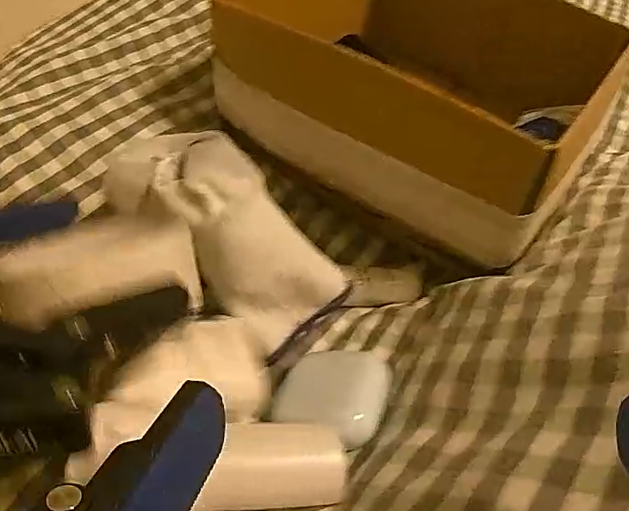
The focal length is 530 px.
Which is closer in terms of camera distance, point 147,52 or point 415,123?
point 415,123

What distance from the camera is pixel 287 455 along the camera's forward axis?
174 millimetres

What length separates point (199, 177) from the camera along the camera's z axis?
0.739ft

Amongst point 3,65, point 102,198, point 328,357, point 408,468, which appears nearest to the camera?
point 408,468

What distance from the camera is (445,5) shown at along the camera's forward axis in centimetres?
37.0

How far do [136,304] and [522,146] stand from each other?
16.3 cm

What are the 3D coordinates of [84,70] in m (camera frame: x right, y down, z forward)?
(-0.176, -0.132, 0.351)

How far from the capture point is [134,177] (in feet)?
0.774

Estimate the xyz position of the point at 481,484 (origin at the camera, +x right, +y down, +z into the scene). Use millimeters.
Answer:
(45, 67, 138)

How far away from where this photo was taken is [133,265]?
0.168 meters

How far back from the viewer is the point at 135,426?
17.0cm

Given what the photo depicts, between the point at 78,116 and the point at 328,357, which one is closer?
the point at 328,357

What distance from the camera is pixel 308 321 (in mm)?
250

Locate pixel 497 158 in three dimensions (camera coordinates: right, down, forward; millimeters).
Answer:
(80, -43, 221)

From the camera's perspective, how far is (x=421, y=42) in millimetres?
405

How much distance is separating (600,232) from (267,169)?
20.5 cm

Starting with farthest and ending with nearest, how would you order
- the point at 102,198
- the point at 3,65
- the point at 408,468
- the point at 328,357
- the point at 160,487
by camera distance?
the point at 3,65, the point at 102,198, the point at 328,357, the point at 408,468, the point at 160,487

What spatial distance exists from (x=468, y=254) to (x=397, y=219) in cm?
4.3

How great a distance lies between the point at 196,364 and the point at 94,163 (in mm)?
161

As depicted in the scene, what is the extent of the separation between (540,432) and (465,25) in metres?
0.328

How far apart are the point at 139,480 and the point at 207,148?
17.7 cm

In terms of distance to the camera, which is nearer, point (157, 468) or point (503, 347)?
point (157, 468)

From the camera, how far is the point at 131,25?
0.393m
